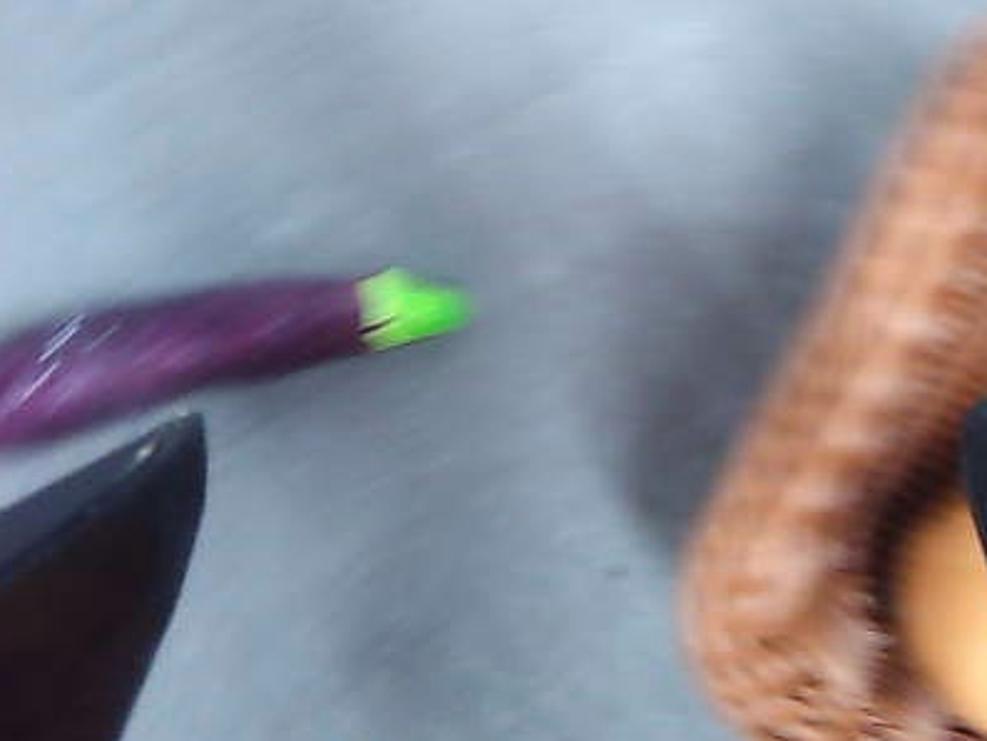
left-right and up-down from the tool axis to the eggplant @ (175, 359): Left 13 cm / down 10 cm.
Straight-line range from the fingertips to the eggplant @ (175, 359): 27 cm.
